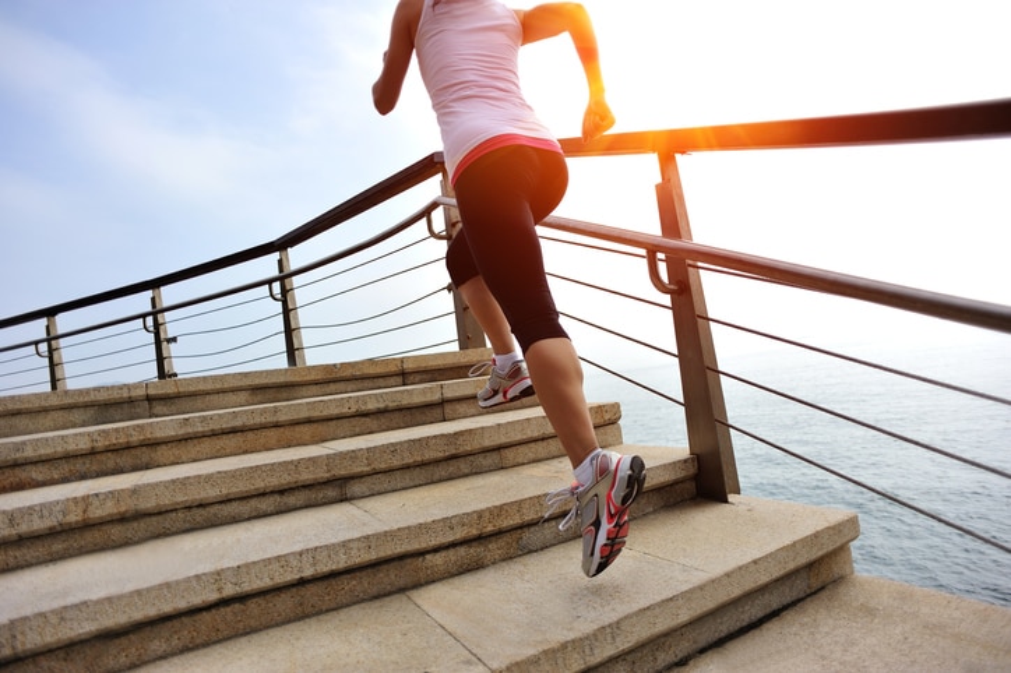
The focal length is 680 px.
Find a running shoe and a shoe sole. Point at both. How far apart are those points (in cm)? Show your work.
Running shoe: pixel (602, 507), depth ~ 134.5 cm
Shoe sole: pixel (620, 515), depth ~ 134.9 cm
Offset across the image ~ 4.0 cm
Depth offset = 134.9 - 134.5 = 0.4 cm
Straight-line distance = sqrt(offset across the image**2 + depth offset**2) = sqrt(4.0**2 + 0.4**2) = 4.0 cm
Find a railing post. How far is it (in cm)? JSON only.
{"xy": [696, 349], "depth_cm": 197.8}
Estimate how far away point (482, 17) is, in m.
1.520
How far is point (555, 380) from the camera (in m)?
1.386
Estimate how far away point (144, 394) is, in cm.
256.8
